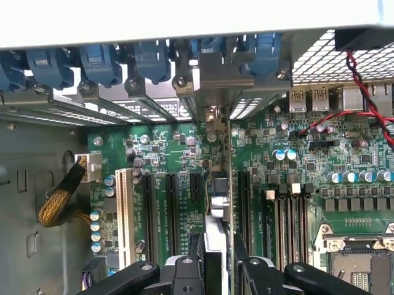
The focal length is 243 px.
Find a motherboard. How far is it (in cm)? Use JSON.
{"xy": [296, 153], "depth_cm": 20.7}
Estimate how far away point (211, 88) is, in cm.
9.9
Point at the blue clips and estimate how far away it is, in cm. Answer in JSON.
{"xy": [151, 58], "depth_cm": 8.7}
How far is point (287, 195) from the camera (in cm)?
20.2
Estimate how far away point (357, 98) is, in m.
0.176
